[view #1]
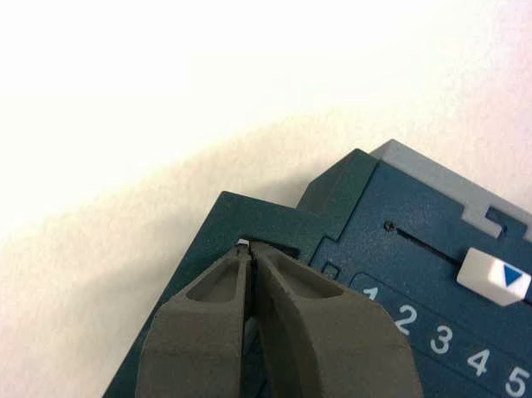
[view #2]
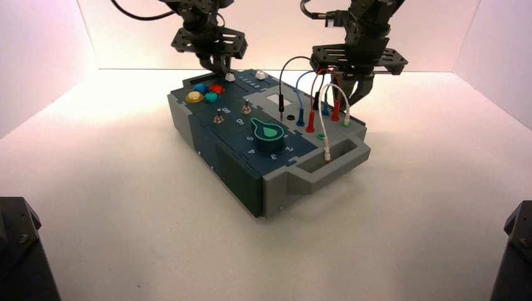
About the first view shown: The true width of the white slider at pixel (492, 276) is 0.014 meters.
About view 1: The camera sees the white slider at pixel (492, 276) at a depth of 0.126 meters.
